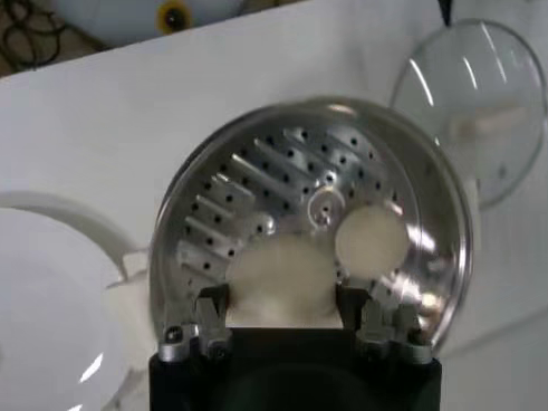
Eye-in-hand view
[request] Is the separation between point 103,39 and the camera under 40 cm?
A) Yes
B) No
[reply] B
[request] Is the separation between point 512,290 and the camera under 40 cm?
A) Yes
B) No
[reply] B
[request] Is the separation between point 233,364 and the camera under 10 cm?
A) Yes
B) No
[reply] B
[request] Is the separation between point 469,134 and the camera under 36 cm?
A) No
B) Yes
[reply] A
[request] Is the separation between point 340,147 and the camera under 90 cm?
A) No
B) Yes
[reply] B
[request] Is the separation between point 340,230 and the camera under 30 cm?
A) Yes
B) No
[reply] B
